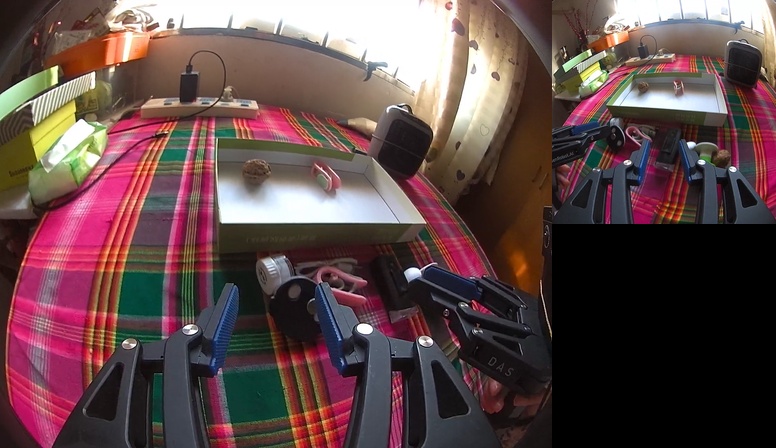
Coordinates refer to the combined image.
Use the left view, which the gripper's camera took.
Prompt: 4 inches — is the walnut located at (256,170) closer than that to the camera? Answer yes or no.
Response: no

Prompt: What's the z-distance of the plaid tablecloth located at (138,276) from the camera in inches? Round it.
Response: around 6 inches

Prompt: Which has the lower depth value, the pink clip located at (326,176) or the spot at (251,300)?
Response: the spot at (251,300)

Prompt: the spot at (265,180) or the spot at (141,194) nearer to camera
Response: the spot at (141,194)

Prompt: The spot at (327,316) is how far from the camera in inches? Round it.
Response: around 4 inches

